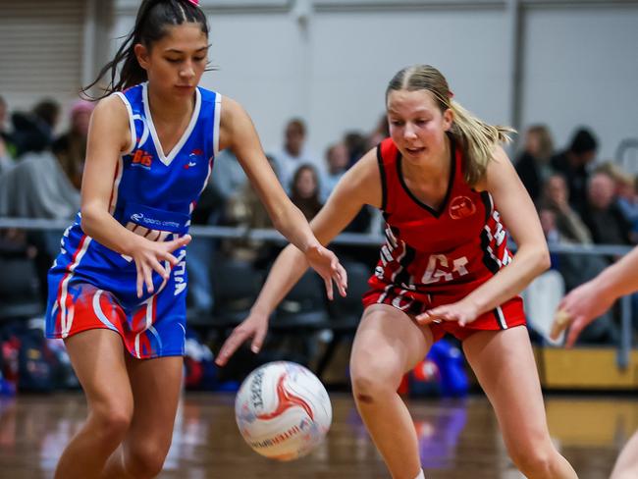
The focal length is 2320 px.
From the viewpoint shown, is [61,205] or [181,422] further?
[61,205]

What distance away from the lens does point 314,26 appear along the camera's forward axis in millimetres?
27602

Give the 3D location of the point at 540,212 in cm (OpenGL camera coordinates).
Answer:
(188, 23, -1965)

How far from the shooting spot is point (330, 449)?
12.9 metres

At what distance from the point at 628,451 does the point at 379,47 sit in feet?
71.9

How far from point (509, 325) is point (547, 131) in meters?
14.1

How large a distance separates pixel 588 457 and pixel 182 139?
511 cm

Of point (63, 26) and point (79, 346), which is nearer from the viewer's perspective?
point (79, 346)

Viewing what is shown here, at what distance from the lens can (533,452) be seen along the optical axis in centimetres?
763

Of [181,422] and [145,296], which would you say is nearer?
[145,296]

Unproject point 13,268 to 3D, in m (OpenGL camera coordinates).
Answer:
(-2.29, -0.22, -17.34)

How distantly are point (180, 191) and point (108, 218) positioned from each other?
693mm

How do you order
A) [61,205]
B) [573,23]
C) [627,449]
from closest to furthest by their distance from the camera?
[627,449], [61,205], [573,23]

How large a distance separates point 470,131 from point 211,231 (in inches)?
410

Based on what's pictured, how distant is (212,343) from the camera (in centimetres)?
1870

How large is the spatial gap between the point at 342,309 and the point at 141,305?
36.0 ft

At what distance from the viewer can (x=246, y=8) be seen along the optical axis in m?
27.8

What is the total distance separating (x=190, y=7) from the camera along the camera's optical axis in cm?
775

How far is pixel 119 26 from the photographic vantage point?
93.2 ft

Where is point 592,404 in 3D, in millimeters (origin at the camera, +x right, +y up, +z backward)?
(2133, -1291, -18081)

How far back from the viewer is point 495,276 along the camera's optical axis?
25.4 ft

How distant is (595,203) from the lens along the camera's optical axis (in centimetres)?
2040

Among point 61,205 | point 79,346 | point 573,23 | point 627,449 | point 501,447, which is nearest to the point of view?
point 627,449
